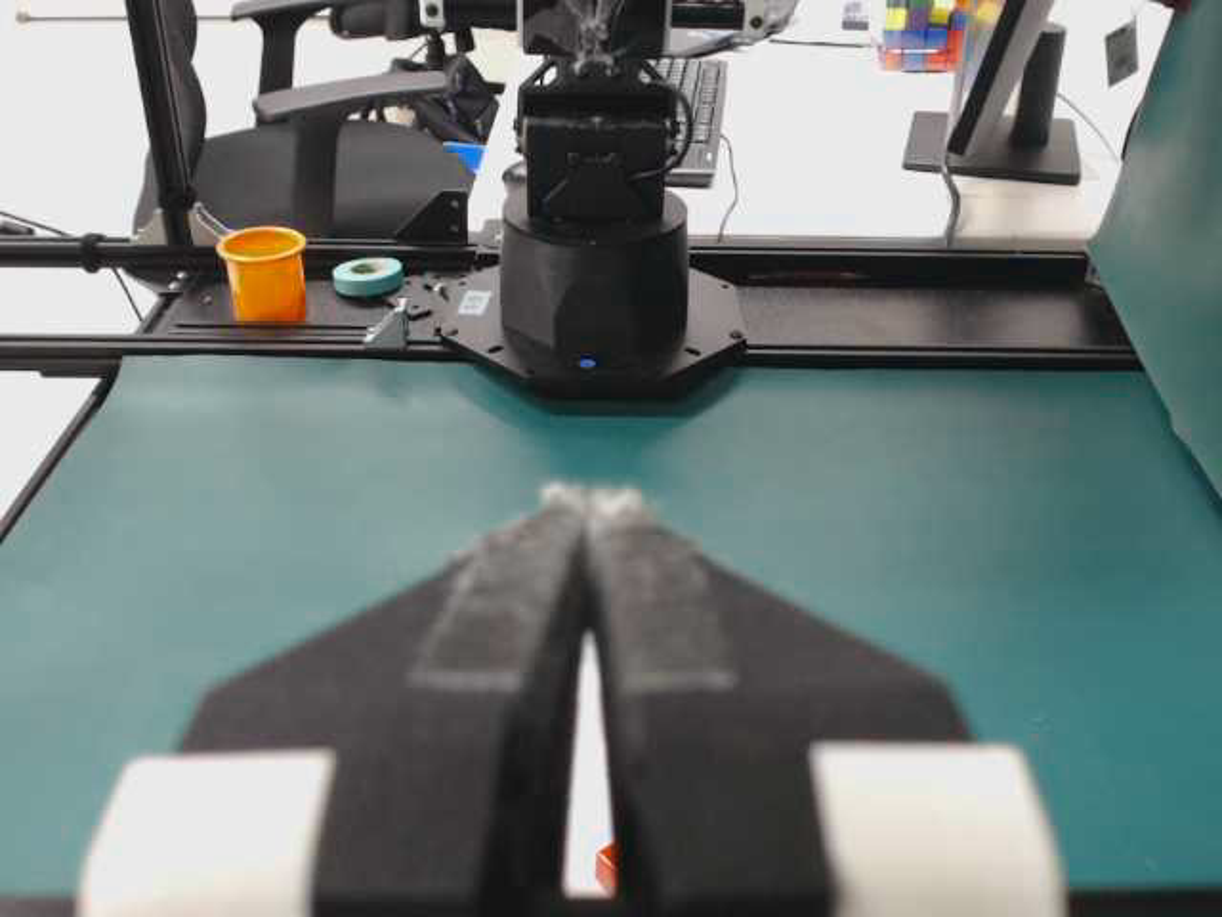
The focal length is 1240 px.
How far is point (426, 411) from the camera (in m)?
0.776
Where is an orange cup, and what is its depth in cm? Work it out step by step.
Position in the image: (264, 270)
Edge pixels: (228, 275), (304, 275)
Apparent size = 304 - 228 = 76 px
Actual size ≈ 5.1 cm
Depth = focal length * actual size / apparent size = 1240 * 5.1 / 76 = 83.2 cm
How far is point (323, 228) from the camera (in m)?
1.595
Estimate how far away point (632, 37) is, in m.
0.643
